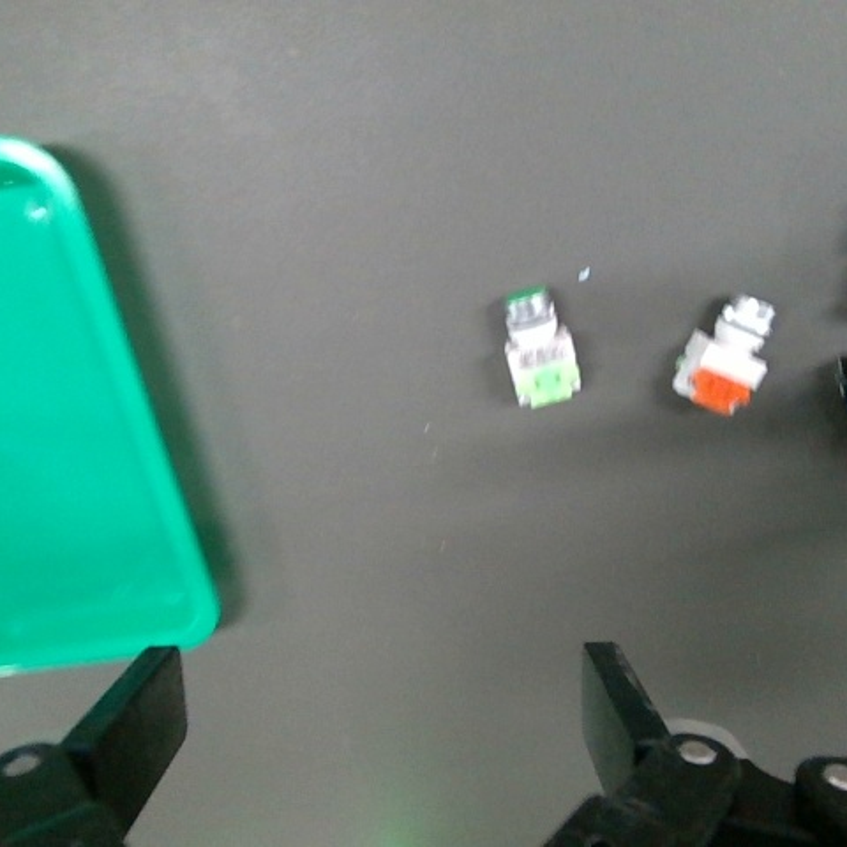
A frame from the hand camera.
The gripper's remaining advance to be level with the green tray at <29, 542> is 30.3 cm.
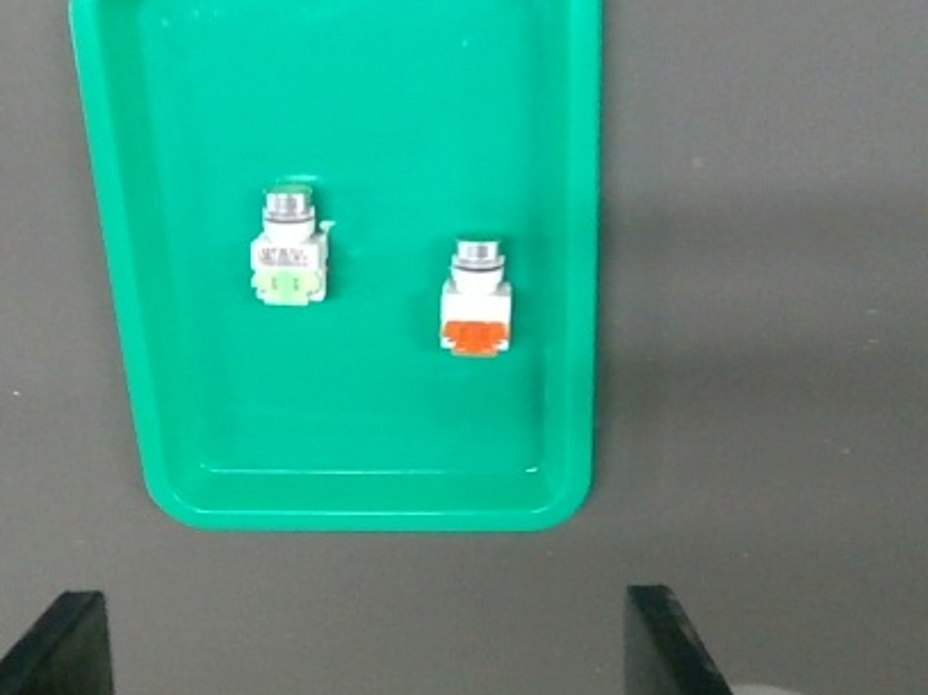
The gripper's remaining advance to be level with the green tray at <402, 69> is 31.5 cm.
